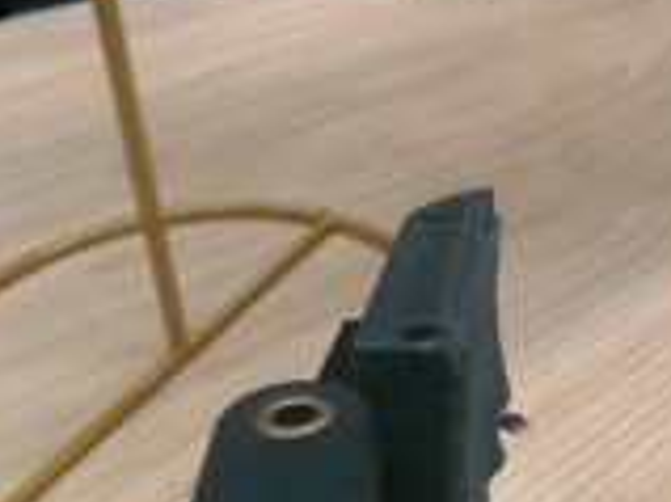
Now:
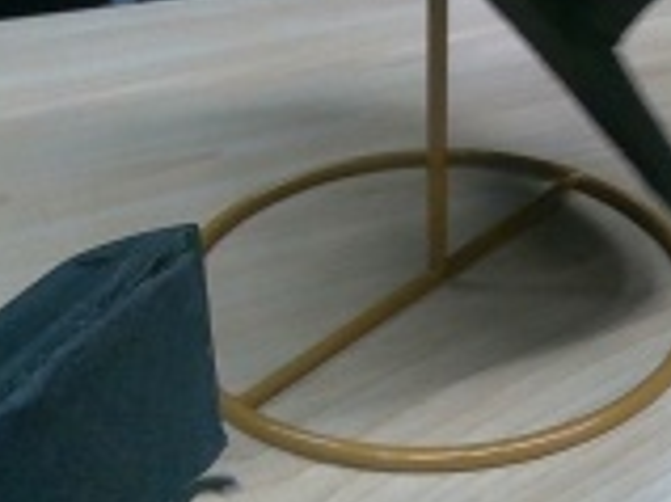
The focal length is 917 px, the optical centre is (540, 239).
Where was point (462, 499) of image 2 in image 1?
out of view
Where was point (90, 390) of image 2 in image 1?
on the gripper
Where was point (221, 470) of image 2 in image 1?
out of view
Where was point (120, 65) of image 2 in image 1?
out of view
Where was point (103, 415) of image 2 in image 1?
on the gripper
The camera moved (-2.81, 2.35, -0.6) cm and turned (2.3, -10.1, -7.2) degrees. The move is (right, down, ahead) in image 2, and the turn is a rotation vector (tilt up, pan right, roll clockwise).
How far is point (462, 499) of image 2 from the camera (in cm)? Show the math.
In image 1: out of view, so can't triangulate
Depth ≈ 20.7 cm
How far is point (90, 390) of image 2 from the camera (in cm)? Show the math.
In image 1: it moves with the camera, so can't triangulate
Depth ≈ 7.1 cm
